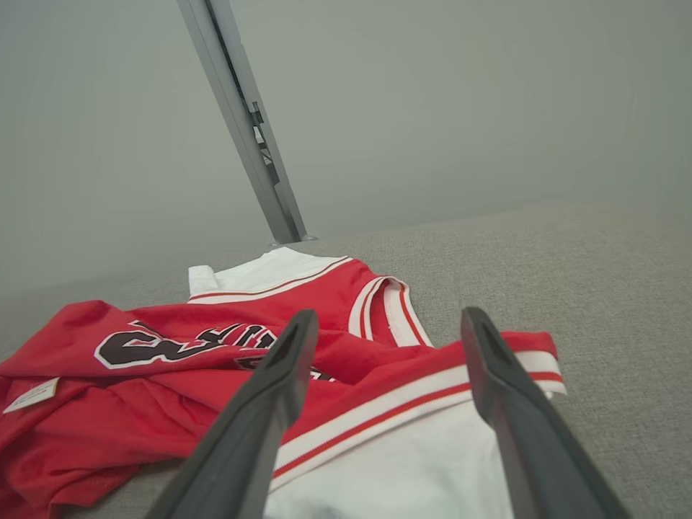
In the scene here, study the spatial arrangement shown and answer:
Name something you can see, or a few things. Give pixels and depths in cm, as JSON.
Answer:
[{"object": "striped white sleeve", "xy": [391, 461], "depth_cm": 15.5}]

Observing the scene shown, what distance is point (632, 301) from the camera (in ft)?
0.786

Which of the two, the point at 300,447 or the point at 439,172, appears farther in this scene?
the point at 439,172

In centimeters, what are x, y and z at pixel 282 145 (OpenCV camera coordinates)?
(-11.3, -20.7, 65.6)

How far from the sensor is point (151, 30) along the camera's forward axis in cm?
57.7

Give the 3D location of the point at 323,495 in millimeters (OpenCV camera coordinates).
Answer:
(-9, 99, 149)

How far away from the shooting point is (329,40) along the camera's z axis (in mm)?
554

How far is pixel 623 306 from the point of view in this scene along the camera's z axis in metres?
0.237

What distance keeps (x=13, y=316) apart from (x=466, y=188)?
686 mm

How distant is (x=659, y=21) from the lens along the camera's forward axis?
46.2 cm

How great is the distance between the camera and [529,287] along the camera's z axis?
0.903 ft

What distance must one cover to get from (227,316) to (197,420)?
9.0cm

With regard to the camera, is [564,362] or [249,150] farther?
[249,150]

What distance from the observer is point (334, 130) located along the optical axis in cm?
62.7

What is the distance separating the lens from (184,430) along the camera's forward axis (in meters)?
0.206

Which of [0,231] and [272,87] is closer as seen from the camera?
[272,87]

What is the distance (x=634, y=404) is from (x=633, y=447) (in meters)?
0.026

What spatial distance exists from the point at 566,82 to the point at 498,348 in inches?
24.56
